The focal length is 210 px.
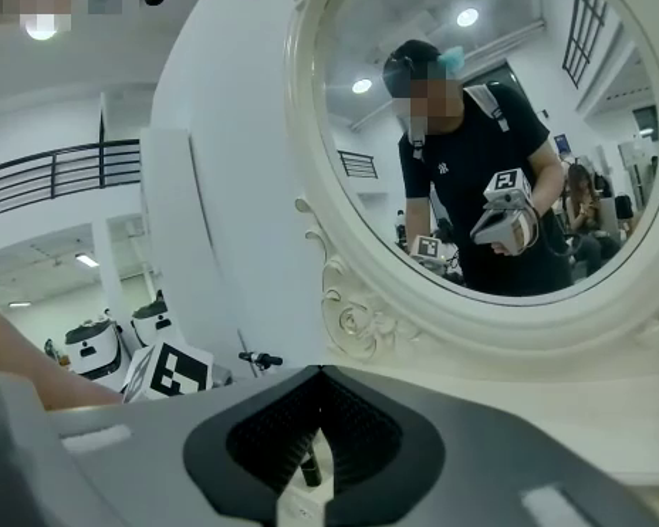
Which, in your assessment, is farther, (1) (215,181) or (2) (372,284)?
(1) (215,181)

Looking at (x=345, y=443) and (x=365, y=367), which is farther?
(x=365, y=367)

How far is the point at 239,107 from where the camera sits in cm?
52.6

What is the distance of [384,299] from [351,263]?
0.07 m

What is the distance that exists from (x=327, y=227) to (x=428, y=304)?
7.23 inches

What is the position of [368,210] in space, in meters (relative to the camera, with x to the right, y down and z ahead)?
(0.062, -0.083, 0.330)

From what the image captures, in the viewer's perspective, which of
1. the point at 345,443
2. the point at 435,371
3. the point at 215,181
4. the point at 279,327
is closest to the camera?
the point at 345,443

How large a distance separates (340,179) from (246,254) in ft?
1.54

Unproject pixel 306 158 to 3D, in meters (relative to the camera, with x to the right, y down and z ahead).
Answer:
(-0.038, -0.172, 0.328)

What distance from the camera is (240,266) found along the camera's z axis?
0.74 metres

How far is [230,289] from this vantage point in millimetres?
865

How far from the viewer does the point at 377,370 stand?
34.2 cm

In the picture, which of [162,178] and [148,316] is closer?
[162,178]

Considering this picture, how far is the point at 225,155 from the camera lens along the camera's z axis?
64.8 centimetres

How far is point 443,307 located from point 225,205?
0.76 m

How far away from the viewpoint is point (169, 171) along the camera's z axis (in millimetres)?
808

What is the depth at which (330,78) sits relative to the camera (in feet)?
1.00

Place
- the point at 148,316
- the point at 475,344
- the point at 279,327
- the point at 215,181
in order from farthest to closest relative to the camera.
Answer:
the point at 148,316 → the point at 215,181 → the point at 279,327 → the point at 475,344

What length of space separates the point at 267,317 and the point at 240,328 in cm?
32.4

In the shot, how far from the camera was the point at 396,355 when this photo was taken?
31.1 cm

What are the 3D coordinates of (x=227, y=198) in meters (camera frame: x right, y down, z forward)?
(-0.356, -0.230, 0.694)

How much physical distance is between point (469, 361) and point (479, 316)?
7.1 centimetres

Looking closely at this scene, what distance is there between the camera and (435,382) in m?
0.26
